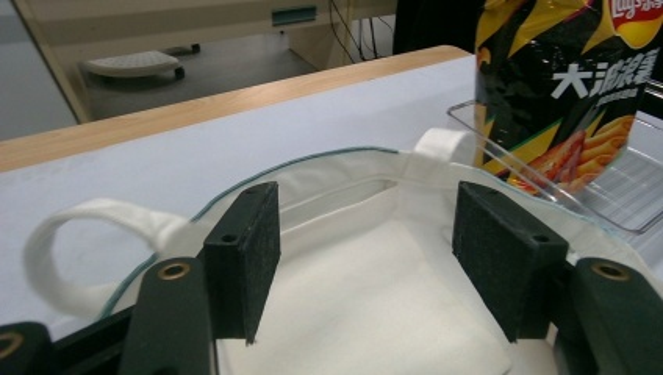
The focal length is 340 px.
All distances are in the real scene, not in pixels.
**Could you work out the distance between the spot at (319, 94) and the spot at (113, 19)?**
about 106.4 cm

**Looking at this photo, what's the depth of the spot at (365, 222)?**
about 26.7 cm

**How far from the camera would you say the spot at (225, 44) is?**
about 208.5 cm

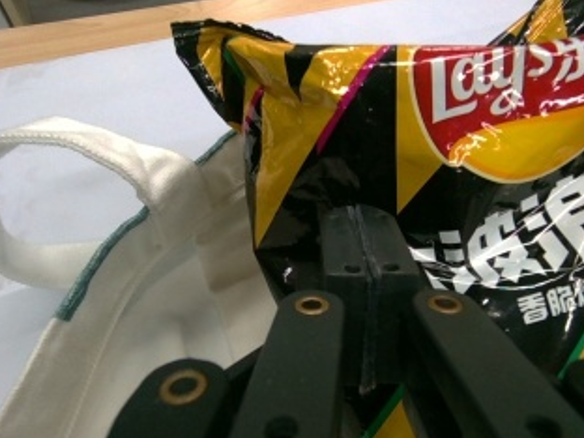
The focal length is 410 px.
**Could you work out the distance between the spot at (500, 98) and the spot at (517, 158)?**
about 1.4 cm

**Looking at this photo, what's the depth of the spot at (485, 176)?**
about 9.0 cm

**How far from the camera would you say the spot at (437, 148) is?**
about 9.0 cm

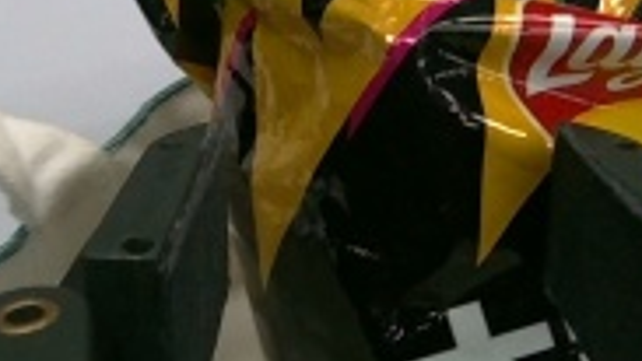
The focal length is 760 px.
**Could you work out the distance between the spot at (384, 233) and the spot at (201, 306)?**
about 2.8 cm

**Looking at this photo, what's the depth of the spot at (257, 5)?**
about 10.8 cm

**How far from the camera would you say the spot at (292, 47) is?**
about 10.7 cm

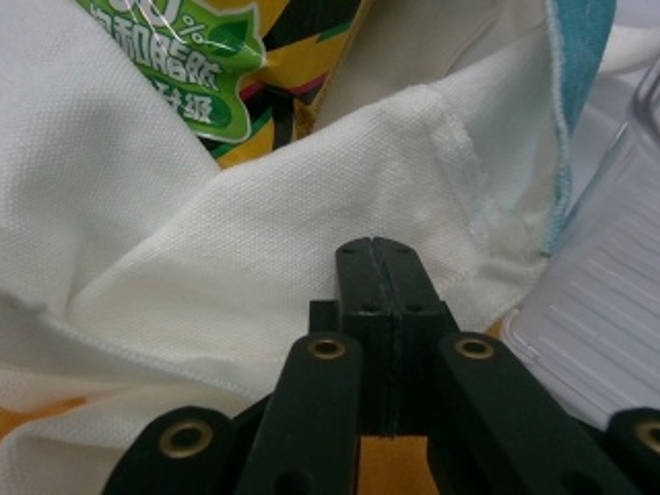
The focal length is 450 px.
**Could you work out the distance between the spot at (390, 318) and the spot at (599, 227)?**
about 9.8 cm

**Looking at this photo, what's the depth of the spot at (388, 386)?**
about 8.0 cm

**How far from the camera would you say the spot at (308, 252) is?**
about 10.5 cm

